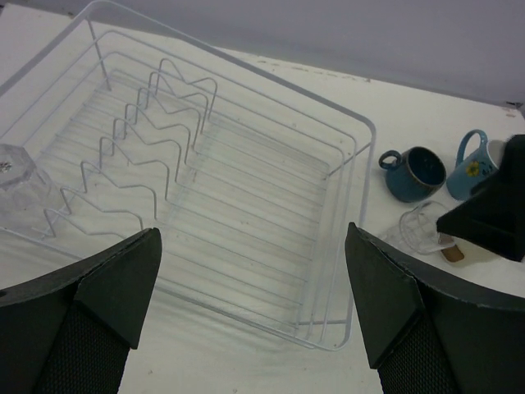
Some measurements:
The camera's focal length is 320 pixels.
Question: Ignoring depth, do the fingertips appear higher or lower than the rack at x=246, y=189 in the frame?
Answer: lower

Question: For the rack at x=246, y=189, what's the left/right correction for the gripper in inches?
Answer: left 0.8 in

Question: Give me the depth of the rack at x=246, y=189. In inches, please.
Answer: approximately 18.3 in

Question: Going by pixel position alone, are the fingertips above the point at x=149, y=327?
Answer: yes

